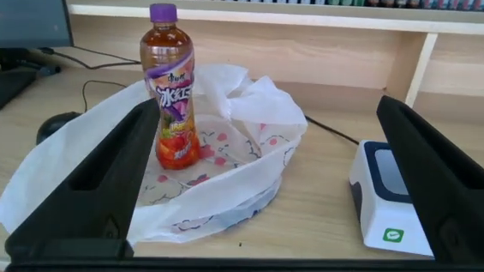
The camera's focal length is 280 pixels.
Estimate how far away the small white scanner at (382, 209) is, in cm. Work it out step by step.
Real size ≈ 12.2 cm
Opposite edges: (358, 147), (399, 250)
Apparent size = √((399 - 358)² + (250 - 147)²) = 111 px
Depth = focal length × real size / apparent size = 280 × 12.2 / 111 = 30.8 cm
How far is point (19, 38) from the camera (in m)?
0.540
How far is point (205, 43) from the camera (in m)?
0.658
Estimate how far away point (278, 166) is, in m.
0.367
